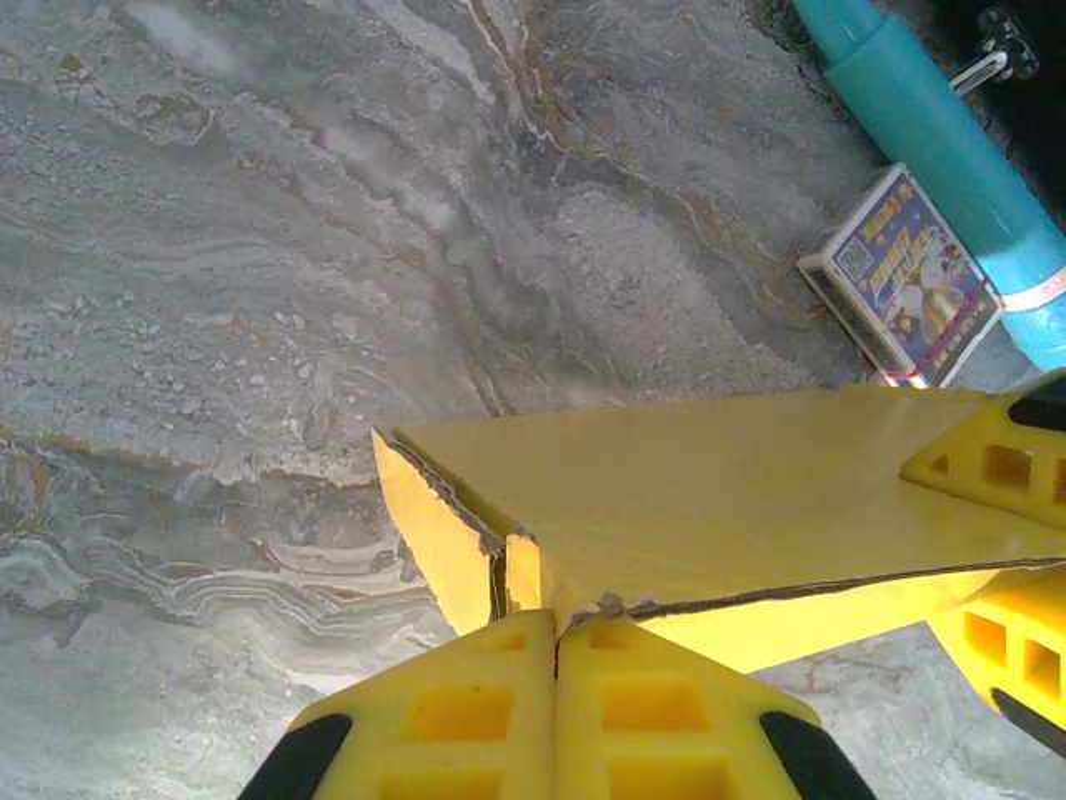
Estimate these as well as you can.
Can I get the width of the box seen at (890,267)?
6.3 cm.

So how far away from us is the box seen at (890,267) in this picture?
27.7 cm.

